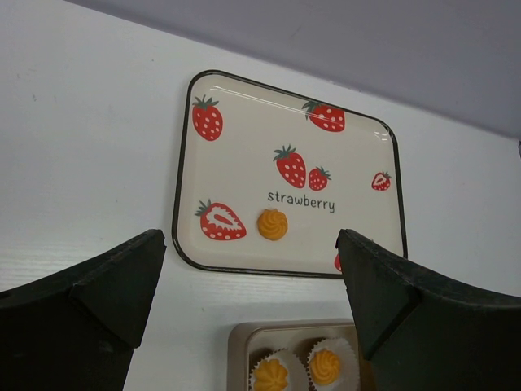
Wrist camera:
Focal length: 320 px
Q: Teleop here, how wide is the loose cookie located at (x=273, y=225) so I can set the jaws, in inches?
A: About 1.6 inches
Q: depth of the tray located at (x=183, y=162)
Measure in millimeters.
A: About 383 millimeters
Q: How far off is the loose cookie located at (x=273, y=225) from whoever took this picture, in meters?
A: About 0.407 meters
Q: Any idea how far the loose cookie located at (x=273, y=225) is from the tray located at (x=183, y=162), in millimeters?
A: About 135 millimeters
